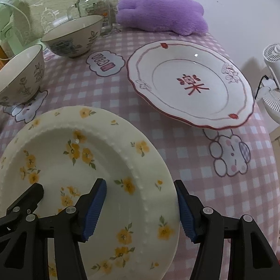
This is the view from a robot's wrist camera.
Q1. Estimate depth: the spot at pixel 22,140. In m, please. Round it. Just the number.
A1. 0.12

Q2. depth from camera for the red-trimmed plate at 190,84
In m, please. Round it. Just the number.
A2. 0.18

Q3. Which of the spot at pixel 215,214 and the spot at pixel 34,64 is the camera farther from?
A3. spot at pixel 34,64

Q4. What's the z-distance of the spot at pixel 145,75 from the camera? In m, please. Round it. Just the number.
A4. 0.17

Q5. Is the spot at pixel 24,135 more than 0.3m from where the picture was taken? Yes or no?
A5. no

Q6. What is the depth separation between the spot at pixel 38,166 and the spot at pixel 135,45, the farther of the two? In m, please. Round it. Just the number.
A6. 0.11

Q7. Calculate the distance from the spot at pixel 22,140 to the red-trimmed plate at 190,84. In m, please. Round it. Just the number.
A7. 0.23

